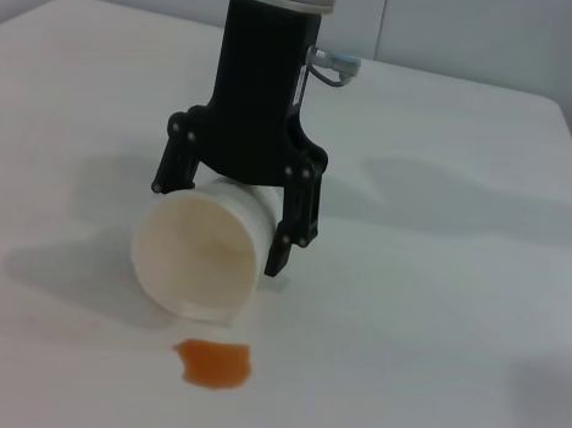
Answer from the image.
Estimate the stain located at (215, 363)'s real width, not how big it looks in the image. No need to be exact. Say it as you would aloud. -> Three centimetres
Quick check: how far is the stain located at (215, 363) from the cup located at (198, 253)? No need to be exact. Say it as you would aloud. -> Six centimetres
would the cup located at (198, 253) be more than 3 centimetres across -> Yes
